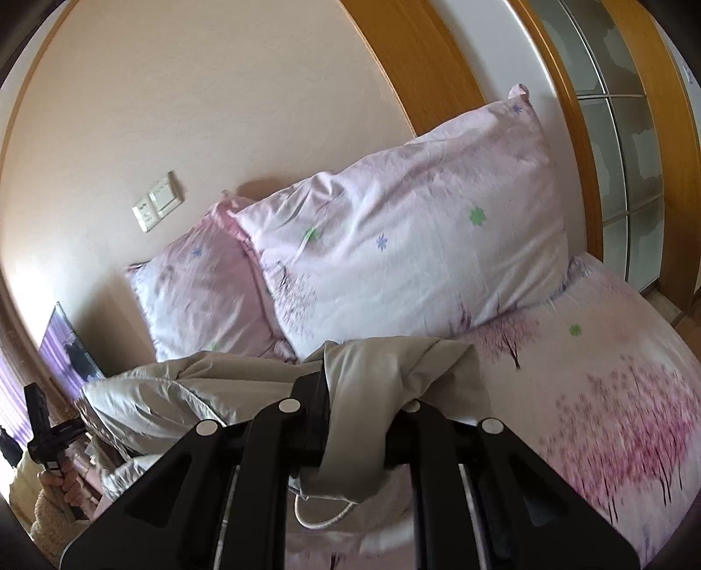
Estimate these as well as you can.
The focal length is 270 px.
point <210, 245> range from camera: 19 in
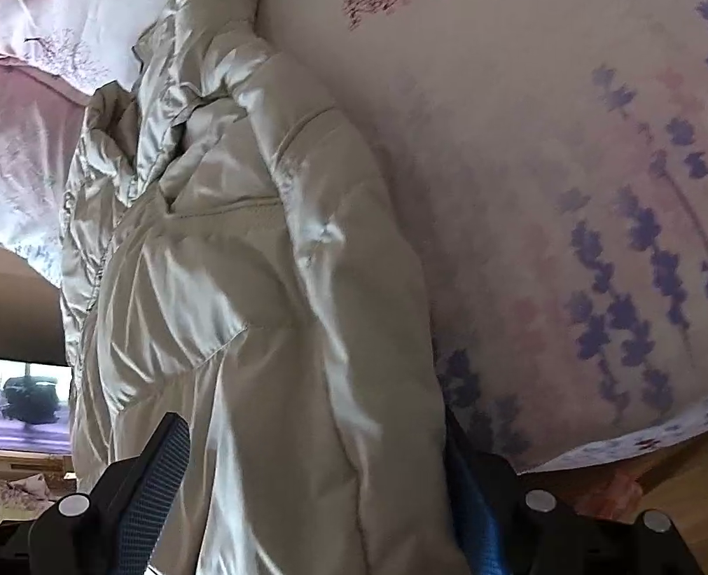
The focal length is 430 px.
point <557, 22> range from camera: 4 in
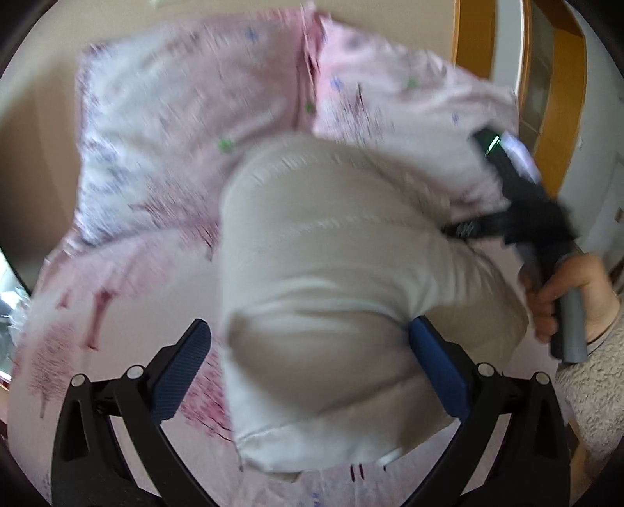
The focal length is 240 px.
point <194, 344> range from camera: 4 in
